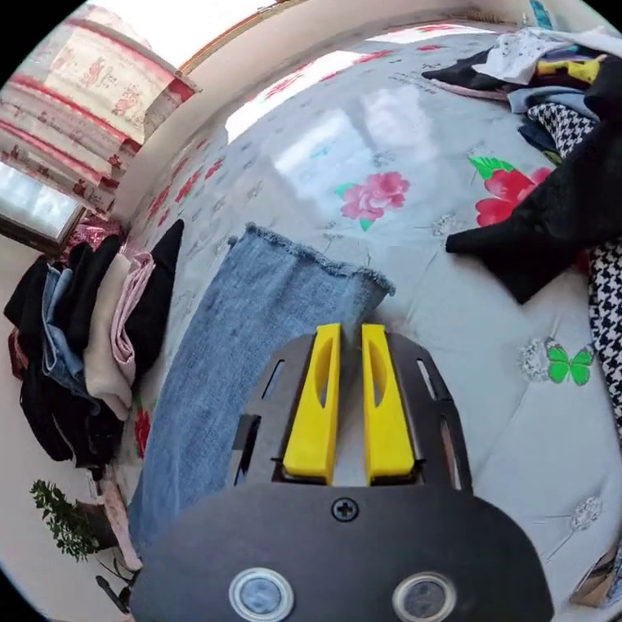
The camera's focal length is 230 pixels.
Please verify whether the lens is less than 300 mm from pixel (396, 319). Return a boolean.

true

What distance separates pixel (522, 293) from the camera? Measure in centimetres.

around 14 cm

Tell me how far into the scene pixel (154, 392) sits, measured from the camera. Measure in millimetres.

around 457 mm

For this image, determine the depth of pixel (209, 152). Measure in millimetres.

around 849 mm

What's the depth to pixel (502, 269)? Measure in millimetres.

around 158 mm

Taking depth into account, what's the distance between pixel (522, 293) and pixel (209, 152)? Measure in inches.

around 47 in

